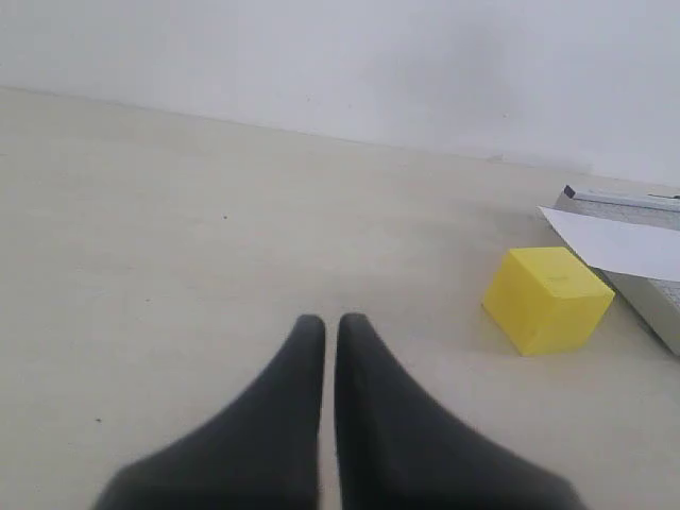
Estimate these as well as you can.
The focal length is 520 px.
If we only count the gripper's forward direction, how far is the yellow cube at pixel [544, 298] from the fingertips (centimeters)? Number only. 24.5
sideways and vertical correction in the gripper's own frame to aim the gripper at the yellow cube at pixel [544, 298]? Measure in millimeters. right: 150; down: 110
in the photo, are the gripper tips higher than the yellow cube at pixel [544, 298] no
